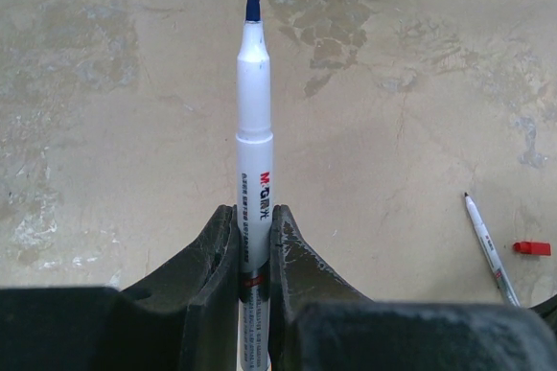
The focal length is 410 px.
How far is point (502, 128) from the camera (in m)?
0.426
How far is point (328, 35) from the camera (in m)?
0.396
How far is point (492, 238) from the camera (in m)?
0.401
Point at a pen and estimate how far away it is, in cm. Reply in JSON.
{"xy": [252, 138], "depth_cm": 10.3}
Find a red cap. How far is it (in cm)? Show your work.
Location: (538, 248)
Edge pixels: (513, 248), (550, 248)
Size in the image = 550 - 513 = 37 px
True size ~ 3.6 cm
Depth = focal length * true size / size in the image = 410 * 3.6 / 37 = 39.9 cm
